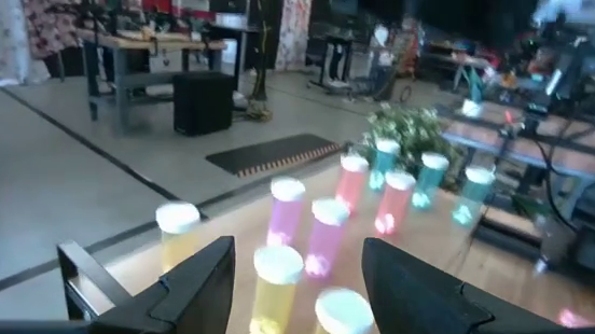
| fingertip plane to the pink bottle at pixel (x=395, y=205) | 8.6 inches |
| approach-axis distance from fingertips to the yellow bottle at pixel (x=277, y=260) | 2.8 inches |
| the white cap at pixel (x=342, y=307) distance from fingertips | 3.0 inches |
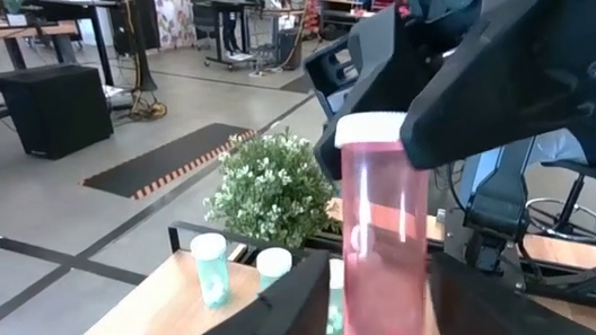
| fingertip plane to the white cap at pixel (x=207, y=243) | 6.8 inches |
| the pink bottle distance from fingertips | 1.0 inches |
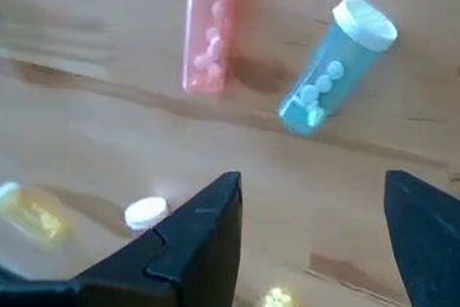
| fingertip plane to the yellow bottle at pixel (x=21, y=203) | 8.6 inches |
